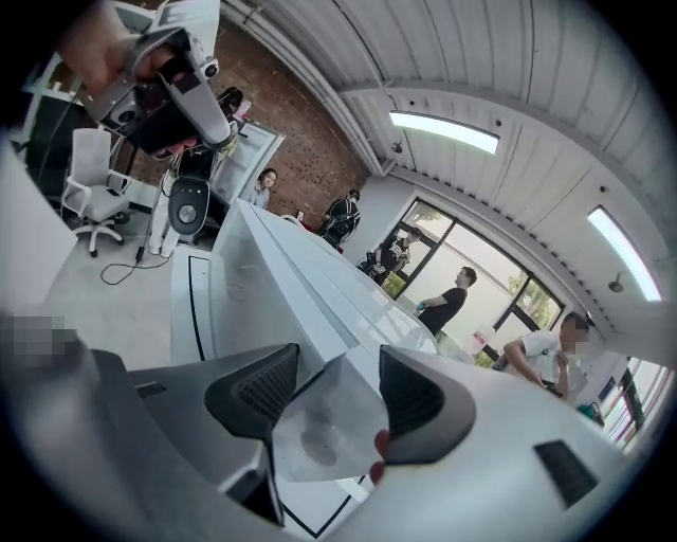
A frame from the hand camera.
farther from lens, the spot at (425, 160) or the spot at (401, 125)	the spot at (425, 160)
farther from lens, the spot at (478, 319) or the spot at (426, 239)	the spot at (426, 239)
farther from lens, the spot at (360, 245) or the spot at (470, 196)	the spot at (360, 245)
depth of the spot at (480, 269)	2.29 metres
Euclidean the spot at (425, 160)–the spot at (480, 269)	2.13 metres
est. distance the spot at (360, 245) to the spot at (401, 125)	2.28 metres
spatial distance the spot at (426, 239) to the spot at (470, 196)	1.12 metres
